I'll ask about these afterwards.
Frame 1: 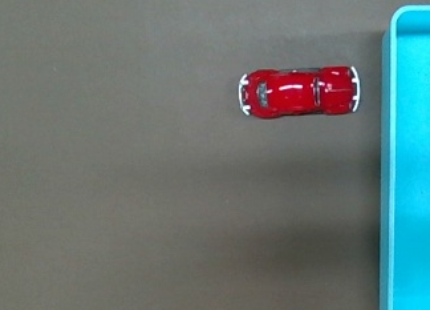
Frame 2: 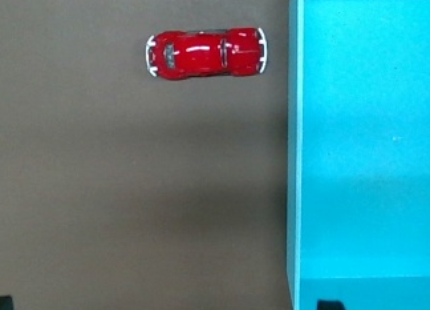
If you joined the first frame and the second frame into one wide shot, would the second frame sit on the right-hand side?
Yes.
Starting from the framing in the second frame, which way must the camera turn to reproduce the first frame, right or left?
Left.
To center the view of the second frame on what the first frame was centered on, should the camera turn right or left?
Left.
